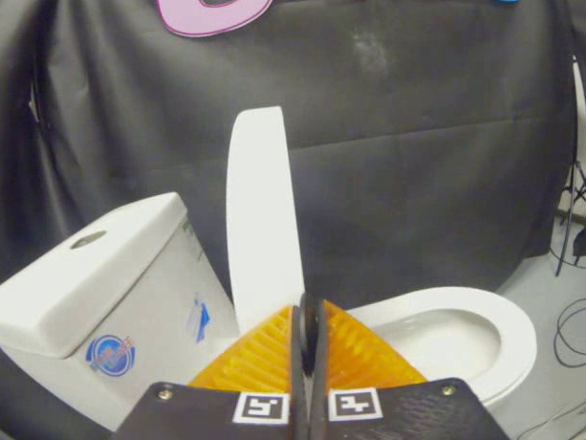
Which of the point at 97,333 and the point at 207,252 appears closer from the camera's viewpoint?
the point at 97,333

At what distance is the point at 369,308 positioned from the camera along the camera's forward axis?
0.493m

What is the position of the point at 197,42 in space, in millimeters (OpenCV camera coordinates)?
(-225, -452, 578)

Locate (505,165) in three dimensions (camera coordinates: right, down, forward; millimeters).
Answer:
(572, -156, 694)

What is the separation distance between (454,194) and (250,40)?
65.3 cm

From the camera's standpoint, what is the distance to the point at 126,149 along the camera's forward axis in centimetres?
66.8

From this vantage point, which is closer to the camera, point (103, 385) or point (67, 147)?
point (103, 385)

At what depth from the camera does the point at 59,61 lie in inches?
20.18

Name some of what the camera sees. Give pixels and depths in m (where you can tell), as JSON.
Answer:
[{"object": "white oval toilet seat", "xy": [501, 330], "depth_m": 0.365}, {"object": "white plastic toilet lid", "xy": [260, 215]}, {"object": "pale floor", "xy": [549, 282], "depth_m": 0.863}, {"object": "white ceramic tank", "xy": [109, 292], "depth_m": 0.207}]

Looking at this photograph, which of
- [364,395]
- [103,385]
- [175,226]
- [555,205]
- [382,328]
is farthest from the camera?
[555,205]

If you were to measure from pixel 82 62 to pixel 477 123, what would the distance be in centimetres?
100.9

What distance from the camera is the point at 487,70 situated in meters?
0.603

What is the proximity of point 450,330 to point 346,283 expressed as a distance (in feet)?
1.270

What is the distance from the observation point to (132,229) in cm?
29.1

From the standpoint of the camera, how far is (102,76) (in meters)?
0.584

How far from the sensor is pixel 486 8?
53.0 cm

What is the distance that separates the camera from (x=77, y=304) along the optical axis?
0.548 ft

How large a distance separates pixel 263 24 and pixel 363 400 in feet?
2.435
